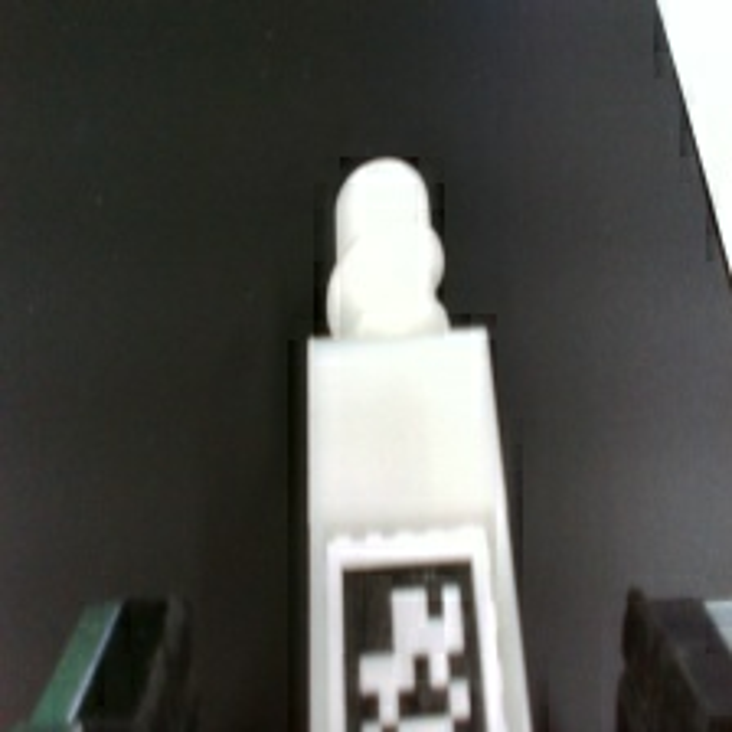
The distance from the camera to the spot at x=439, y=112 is 0.142 metres.
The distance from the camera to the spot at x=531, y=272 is 0.130 metres.
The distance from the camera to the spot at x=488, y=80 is 0.146 metres.
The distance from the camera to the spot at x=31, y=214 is 0.129 metres.
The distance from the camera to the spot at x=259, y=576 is 0.107 metres.
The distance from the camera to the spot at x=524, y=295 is 0.128 metres.
